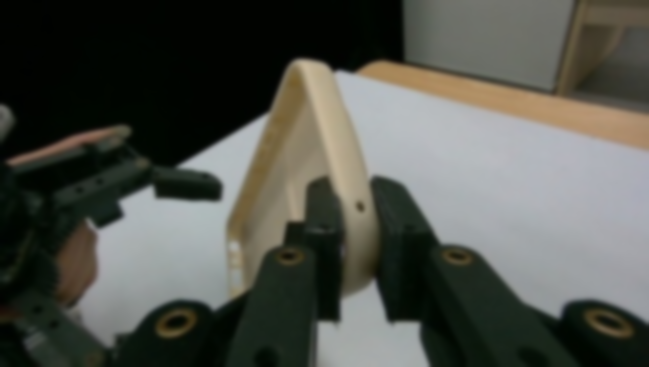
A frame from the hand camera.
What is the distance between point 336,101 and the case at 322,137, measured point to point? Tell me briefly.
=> A straight line from point 336,101 to the case at 322,137 would be 0.8 in long.
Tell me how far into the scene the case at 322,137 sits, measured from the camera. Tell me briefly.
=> The depth of the case at 322,137 is 4.2 in.
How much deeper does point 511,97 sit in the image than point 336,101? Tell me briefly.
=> Point 511,97 sits deeper in the scene than point 336,101, by 13.8 in.
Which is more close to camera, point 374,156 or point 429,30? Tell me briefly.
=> Point 374,156 and point 429,30 differ in depth, and the closer of them is point 374,156.
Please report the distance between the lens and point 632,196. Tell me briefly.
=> From where the picture was taken, point 632,196 is about 11.4 in away.
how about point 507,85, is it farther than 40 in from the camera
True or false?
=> True.
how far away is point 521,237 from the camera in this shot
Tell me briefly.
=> The estimated depth of point 521,237 from the camera is 11.2 in.
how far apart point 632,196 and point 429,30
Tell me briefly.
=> The distance of point 632,196 from point 429,30 is about 60.1 in.
